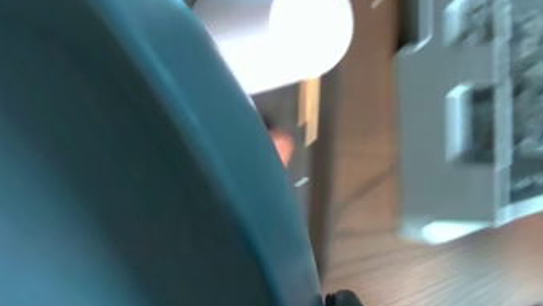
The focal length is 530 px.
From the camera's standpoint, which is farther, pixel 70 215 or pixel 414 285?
pixel 414 285

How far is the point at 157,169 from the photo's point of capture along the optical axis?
0.349ft

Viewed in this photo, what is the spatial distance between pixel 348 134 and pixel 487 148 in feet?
0.356

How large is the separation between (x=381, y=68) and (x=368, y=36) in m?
0.031

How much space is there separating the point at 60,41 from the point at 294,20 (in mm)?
194

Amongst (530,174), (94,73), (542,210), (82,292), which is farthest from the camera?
(542,210)

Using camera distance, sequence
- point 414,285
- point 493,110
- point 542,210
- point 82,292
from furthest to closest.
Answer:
point 542,210 > point 414,285 > point 493,110 > point 82,292

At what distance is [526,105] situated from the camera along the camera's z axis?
54.4 cm

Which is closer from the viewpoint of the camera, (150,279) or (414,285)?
(150,279)

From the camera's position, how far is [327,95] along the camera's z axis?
0.408 meters

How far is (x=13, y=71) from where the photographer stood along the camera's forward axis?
0.111 m

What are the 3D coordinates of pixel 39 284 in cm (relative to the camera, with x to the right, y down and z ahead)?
(-5.5, 3.1, 13.1)

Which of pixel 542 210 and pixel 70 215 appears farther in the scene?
pixel 542 210

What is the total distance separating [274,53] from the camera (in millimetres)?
284

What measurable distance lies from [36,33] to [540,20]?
57.4 centimetres

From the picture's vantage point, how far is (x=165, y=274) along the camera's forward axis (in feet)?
0.388

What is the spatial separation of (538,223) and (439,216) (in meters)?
0.271

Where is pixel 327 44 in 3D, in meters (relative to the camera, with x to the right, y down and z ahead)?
(0.032, -0.062, 0.295)

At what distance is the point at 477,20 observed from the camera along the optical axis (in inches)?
15.24

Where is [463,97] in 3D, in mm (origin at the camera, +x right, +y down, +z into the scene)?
(153, -44, 404)

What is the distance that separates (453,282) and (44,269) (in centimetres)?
47.1

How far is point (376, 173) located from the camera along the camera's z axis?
0.447 m

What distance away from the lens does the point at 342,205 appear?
1.394ft
